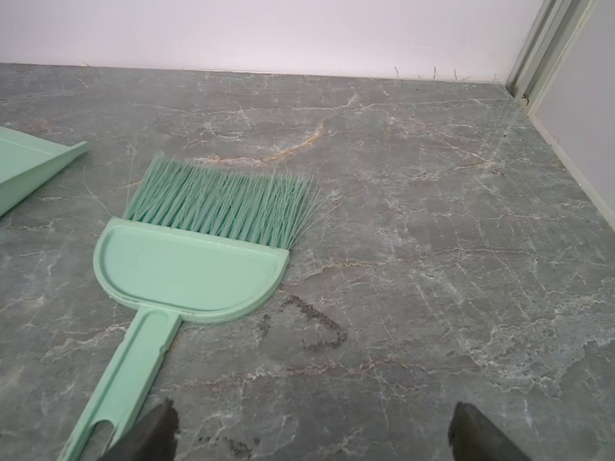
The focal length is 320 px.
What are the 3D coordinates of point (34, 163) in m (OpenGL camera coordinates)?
(-0.218, 0.050, -0.264)

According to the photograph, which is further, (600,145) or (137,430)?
(600,145)

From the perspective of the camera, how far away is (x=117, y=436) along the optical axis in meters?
0.15

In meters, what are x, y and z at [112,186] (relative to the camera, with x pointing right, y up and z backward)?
(-0.150, 0.031, -0.253)

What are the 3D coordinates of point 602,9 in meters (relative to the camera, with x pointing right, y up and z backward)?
(0.291, 0.204, -0.318)

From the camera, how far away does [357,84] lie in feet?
1.21

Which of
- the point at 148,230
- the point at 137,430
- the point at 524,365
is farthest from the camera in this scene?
the point at 148,230

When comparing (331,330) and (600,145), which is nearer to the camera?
(331,330)

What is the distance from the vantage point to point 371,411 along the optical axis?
0.514ft

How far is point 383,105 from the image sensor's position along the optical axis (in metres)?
0.34

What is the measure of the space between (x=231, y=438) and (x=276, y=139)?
225mm

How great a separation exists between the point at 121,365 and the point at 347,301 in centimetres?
12.5

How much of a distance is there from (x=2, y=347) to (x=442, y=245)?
266mm

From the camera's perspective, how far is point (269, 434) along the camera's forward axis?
0.15 m

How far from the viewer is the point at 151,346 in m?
0.17

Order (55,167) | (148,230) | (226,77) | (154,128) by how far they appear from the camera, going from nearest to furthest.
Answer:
(148,230) < (55,167) < (154,128) < (226,77)

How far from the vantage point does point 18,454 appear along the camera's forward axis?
0.469 ft

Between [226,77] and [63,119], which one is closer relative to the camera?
[63,119]

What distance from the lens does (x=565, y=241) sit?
23.1 cm

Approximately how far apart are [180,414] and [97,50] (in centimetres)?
41.5

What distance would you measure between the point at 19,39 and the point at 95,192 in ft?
0.93

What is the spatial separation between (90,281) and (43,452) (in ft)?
0.28

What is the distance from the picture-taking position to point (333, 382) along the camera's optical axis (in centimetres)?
16.5
